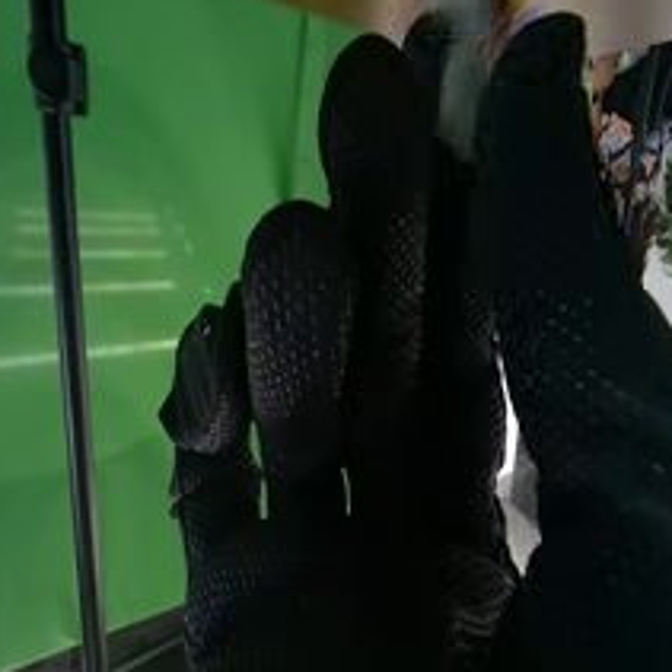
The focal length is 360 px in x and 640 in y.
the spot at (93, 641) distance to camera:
34.9 cm
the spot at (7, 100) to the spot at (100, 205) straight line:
22.6 cm
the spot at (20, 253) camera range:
90.2 cm
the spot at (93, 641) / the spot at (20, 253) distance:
83.1 cm
